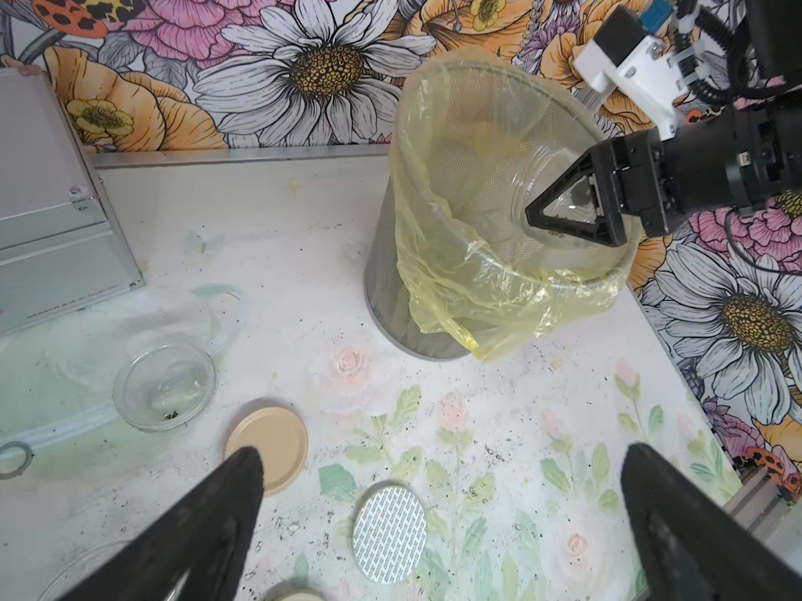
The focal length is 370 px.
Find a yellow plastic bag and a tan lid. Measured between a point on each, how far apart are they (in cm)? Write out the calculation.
Yellow plastic bag: at (490, 132), depth ≈ 47.1 cm
Tan lid: at (273, 431), depth ≈ 40.1 cm
Difference in the image plane ≈ 40.4 cm
Depth difference = 47.1 - 40.1 = 7.0 cm
Distance = √(difference in the image plane² + depth difference²) = √(40.4² + 7.0²) = 41.0 cm
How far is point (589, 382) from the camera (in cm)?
60.1
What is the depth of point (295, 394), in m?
0.437
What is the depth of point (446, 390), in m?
0.506
